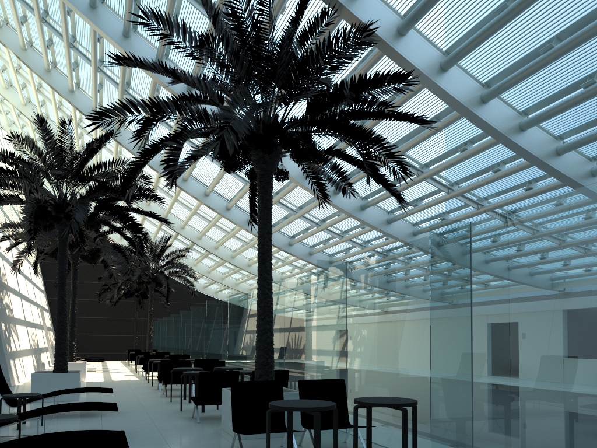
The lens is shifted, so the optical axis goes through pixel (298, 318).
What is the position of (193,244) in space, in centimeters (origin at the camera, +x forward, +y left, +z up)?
(2695, 555, 392)

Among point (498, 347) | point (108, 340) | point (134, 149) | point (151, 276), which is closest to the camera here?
point (498, 347)

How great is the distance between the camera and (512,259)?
15.6ft

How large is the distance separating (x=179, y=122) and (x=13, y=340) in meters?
9.15

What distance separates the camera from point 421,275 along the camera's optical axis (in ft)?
19.9

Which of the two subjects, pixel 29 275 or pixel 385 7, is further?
pixel 29 275

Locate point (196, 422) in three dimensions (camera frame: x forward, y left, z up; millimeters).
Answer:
(8704, 1752, -1780)

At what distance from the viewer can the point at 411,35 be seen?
8.54m

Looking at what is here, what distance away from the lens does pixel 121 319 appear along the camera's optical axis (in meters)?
35.9

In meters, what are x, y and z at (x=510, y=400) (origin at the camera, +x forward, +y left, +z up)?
(4.73, -1.97, -0.76)

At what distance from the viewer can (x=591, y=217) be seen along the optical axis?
3.99 meters

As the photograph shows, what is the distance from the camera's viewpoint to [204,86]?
297 inches

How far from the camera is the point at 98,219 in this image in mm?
12397

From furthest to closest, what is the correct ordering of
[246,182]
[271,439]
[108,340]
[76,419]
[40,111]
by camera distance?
1. [108,340]
2. [40,111]
3. [246,182]
4. [76,419]
5. [271,439]

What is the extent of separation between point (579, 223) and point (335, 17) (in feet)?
20.0

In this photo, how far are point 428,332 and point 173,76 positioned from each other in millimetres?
5197

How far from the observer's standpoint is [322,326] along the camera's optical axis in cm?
773

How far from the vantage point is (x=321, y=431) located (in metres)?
7.66

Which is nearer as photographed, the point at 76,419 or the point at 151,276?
the point at 76,419

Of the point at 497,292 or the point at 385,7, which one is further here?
the point at 385,7

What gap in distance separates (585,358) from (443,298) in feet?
4.81

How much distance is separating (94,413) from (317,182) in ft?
20.3

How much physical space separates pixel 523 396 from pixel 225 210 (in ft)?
54.6
